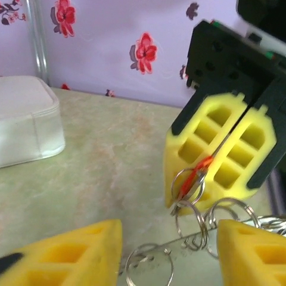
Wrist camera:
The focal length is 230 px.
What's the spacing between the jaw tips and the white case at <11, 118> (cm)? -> 36.6
